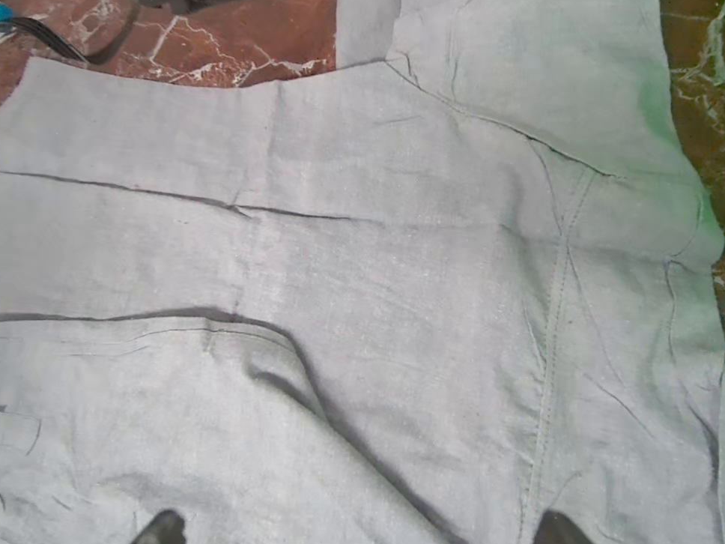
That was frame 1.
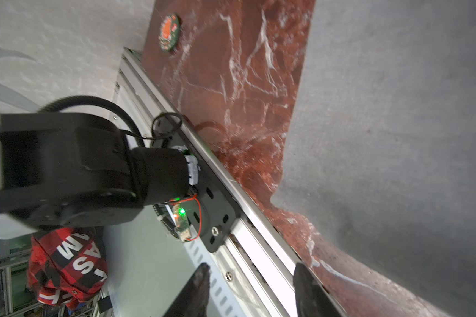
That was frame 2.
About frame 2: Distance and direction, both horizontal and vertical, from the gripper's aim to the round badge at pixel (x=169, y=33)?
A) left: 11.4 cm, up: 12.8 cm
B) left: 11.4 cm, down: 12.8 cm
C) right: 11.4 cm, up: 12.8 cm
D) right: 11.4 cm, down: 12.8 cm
A)
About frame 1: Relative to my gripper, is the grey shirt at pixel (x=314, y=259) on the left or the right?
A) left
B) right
A)
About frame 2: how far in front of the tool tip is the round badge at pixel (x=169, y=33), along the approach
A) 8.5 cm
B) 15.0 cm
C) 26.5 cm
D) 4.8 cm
C)
